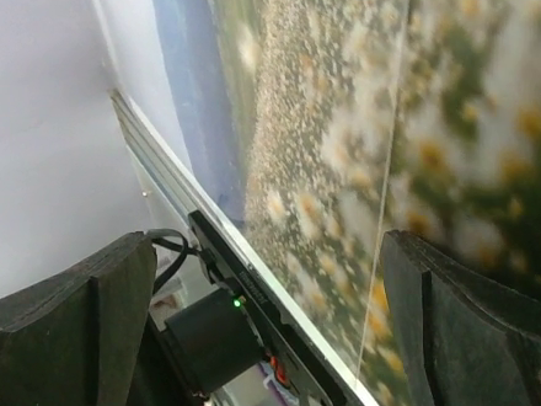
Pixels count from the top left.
1. What's the extra depth of the point at (155, 332) beyond the point at (458, 378)?
A: 2.6 in
B: 5.0 in
C: 9.7 in
C
2. What's the extra depth of the point at (79, 110) beyond the point at (80, 348)?
A: 49.0 in
B: 28.0 in
C: 9.2 in
D: 16.0 in
D
3. What's the extra depth of the point at (154, 64) beyond the point at (123, 336)?
A: 7.2 in
B: 27.8 in
C: 14.1 in
A
4. Quick one: depth of the point at (167, 384)?
A: 25.6 in
B: 12.7 in
C: 6.3 in
B
